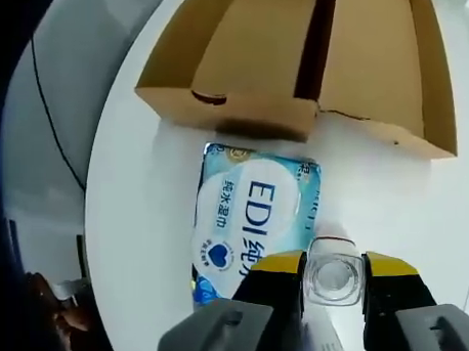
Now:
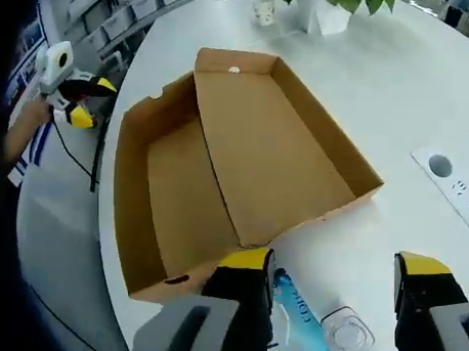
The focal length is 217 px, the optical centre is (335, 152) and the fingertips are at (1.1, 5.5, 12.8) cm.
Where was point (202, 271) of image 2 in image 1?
[238, 105]
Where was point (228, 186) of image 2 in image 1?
[335, 56]
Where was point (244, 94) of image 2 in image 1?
out of view
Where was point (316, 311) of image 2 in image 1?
[320, 224]
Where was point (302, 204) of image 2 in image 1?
[387, 115]
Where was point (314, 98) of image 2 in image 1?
[443, 46]
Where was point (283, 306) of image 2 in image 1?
[300, 196]
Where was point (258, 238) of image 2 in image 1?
[345, 108]
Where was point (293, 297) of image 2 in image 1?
[314, 194]
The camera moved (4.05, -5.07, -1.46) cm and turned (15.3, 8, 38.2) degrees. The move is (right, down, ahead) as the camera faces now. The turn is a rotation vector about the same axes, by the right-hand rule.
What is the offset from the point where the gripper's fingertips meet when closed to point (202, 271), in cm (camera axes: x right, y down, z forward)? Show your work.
Same point in image 1: (238, 105)
Lens distortion: too large to triangulate
Depth ≈ 13.9 cm
Right of the camera ≈ -11.4 cm
Down from the camera ≈ 10.2 cm
Offset = (right, down, depth) - fingertips = (-11.4, 10.2, 13.9) - (1.1, 5.5, 12.8) = (-12.5, 4.7, 1.1) cm
Between the fingers? no
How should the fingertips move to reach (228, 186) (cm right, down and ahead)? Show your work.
Same point in image 1: (335, 56)
Lens distortion: too large to triangulate
Depth ≈ 17.9 cm
Right of the camera ≈ -9.7 cm
Down from the camera ≈ 3.1 cm
Offset = (right, down, depth) - fingertips = (-9.7, 3.1, 17.9) - (1.1, 5.5, 12.8) = (-10.8, -2.4, 5.1) cm
Between the fingers? no
